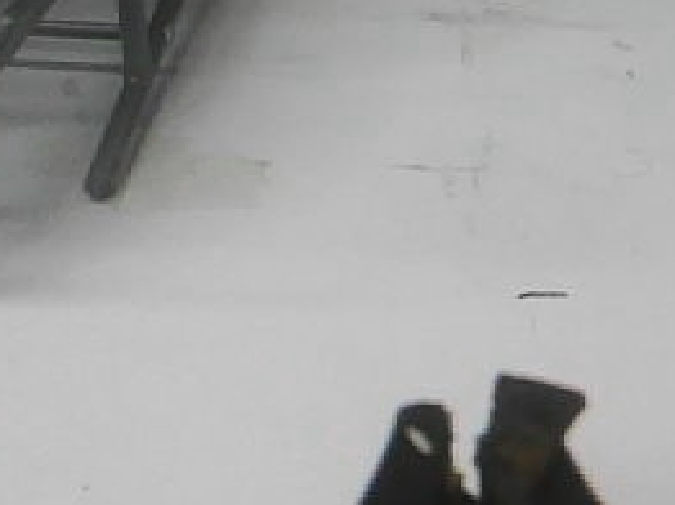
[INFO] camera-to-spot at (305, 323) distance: 38.4cm
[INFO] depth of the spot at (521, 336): 37.5cm
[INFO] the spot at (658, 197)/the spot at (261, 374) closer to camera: The spot at (261, 374)
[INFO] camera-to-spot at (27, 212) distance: 43.7cm
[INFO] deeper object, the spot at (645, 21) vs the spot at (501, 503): The spot at (645, 21)
